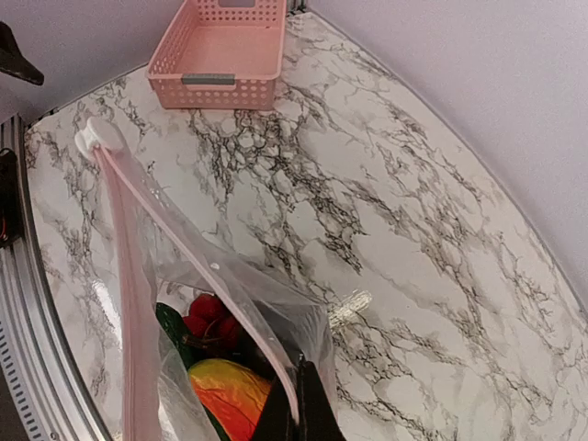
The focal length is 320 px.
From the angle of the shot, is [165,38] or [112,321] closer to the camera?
[112,321]

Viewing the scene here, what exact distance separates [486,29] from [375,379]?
21.18 inches

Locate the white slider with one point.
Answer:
(92,138)

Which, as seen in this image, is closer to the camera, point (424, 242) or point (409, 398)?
point (409, 398)

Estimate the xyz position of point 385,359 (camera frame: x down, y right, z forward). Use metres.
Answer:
(0.174, 0.122, 0.351)

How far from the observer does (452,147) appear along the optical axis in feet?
1.644

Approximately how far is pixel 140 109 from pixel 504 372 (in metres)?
0.720

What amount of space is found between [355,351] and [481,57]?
49.1 centimetres

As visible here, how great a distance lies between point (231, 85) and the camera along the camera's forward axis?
446 millimetres

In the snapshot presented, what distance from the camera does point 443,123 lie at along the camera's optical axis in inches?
20.70

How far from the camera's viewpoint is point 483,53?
40.0cm

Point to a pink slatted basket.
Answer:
[220,55]

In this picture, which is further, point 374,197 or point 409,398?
point 374,197

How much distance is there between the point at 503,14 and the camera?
1.078ft

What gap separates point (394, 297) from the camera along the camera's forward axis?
0.385 m

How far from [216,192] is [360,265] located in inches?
8.61

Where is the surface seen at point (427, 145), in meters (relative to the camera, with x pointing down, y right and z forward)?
(-0.124, 0.242, 0.497)

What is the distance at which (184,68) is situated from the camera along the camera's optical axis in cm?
53.8

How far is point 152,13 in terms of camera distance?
525mm
